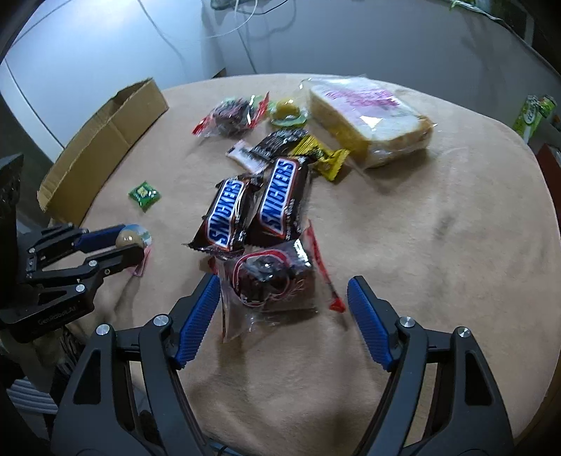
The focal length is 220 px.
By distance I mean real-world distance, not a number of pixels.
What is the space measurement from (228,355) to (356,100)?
0.22 meters

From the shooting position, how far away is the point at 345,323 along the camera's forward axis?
0.370 ft

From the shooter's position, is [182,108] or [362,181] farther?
[182,108]

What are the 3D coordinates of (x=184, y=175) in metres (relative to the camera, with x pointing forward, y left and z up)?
(0.194, 0.096, 0.046)

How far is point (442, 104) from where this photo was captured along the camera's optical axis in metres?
0.20

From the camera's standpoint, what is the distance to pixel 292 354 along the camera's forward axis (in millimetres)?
109

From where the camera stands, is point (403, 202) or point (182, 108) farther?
point (182, 108)

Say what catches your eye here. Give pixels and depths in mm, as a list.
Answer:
- dark cake [270,277]: 106 mm

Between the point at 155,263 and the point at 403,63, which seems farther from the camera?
the point at 403,63

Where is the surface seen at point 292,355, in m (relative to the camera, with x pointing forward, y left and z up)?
(0.109, -0.006, -0.077)

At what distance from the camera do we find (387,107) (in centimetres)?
15.2

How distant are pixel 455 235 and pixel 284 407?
0.538 ft

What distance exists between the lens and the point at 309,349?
10.9cm

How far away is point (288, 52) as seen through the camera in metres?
0.54

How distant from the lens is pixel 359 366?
3.88 inches

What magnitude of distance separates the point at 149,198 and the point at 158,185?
0.78 inches

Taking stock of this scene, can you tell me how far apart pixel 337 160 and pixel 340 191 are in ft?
0.08

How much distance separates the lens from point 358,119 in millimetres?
149
